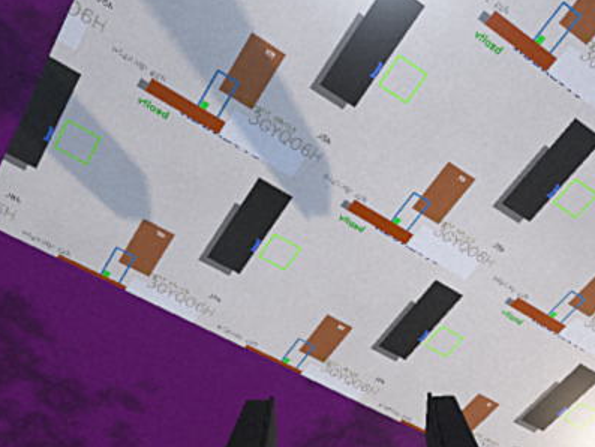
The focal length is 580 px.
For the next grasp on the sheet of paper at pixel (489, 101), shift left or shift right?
right

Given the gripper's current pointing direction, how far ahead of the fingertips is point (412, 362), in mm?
28 mm

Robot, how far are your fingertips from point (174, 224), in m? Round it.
0.07 m

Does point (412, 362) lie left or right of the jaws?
right

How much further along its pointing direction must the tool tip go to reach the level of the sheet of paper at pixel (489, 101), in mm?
24 mm

